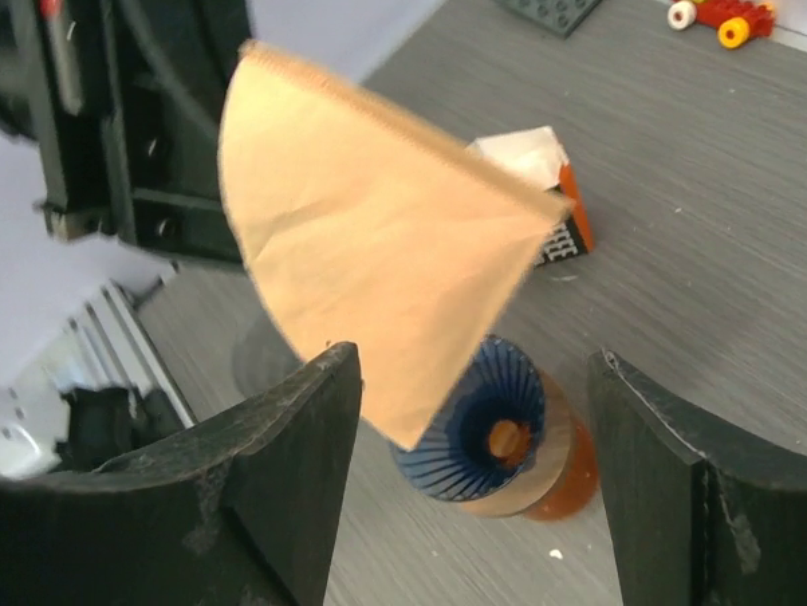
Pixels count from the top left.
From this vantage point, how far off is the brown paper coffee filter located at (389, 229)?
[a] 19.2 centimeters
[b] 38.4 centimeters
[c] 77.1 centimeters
[a]
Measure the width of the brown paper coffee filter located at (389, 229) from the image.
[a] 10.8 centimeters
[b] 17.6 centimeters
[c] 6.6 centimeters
[a]
